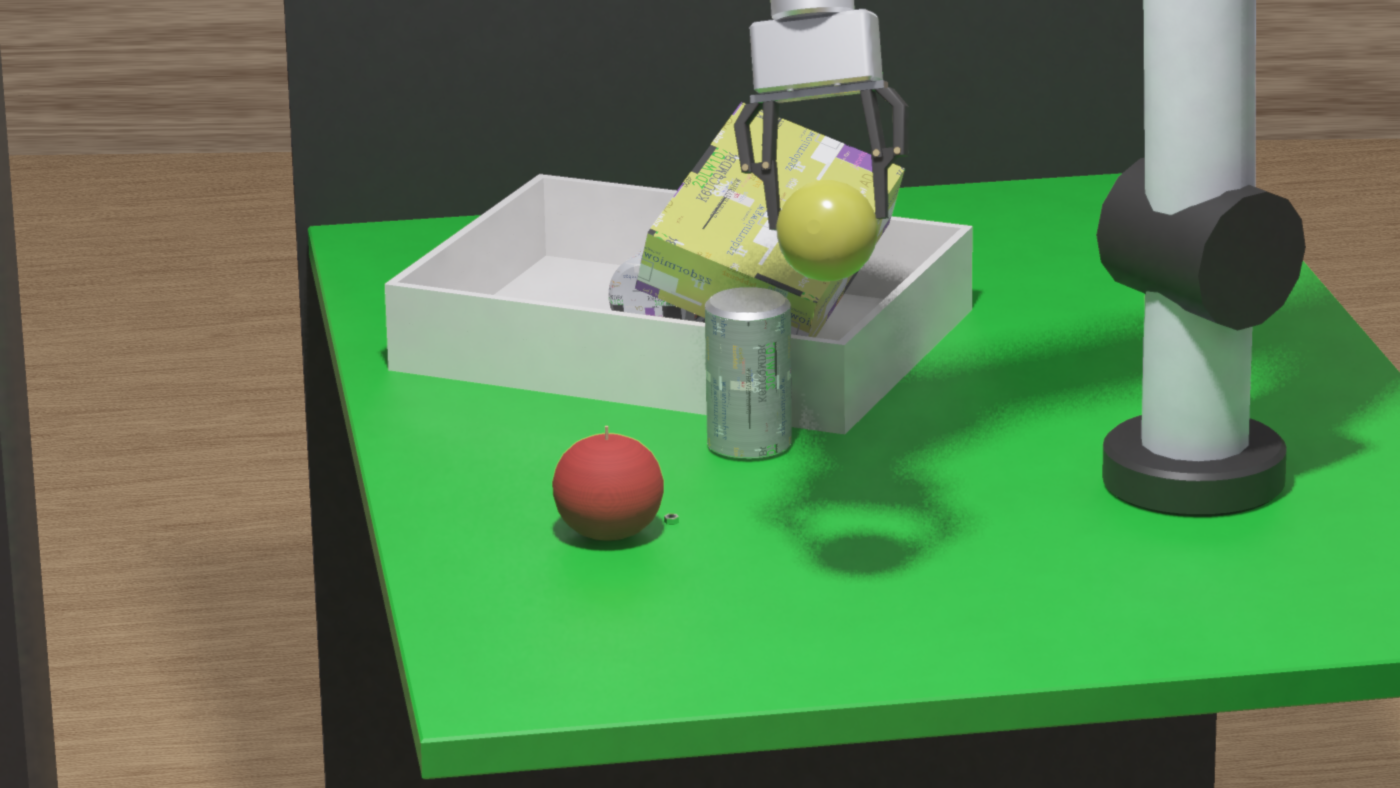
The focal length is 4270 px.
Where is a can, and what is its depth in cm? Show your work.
Position in the image: (748, 373)
Endpoints: (747, 287), (749, 460)
Span in pixels = √((749 − 747)² + (460 − 287)²) = 173 px
True span ≈ 13.4 cm
Distance from the camera = focal length × true span ÷ span in pixels = 4270 × 13.4 ÷ 173 = 330.7 cm
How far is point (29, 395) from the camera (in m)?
5.92
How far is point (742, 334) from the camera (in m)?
3.26
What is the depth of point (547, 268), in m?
3.72
